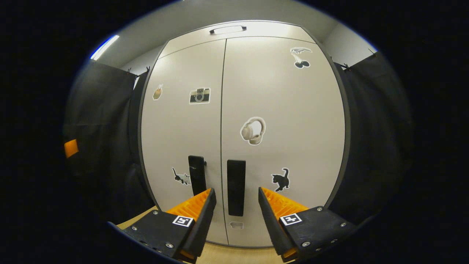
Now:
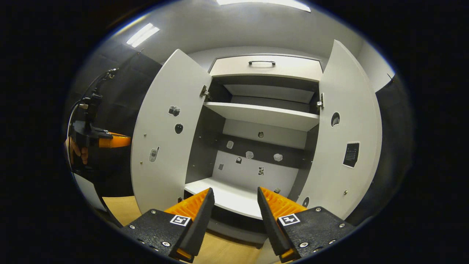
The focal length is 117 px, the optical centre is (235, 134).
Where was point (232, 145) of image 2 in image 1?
hidden
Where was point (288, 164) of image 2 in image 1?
hidden
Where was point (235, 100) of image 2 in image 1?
hidden
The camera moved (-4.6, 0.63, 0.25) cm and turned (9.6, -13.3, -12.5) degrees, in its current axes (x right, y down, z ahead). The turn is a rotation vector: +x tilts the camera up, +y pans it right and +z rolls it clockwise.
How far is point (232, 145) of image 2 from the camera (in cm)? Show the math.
Same point in image 1: hidden, so can't triangulate
Depth ≈ 76.9 cm
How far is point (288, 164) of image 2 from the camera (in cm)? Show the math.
Same point in image 1: hidden, so can't triangulate
Depth ≈ 62.4 cm
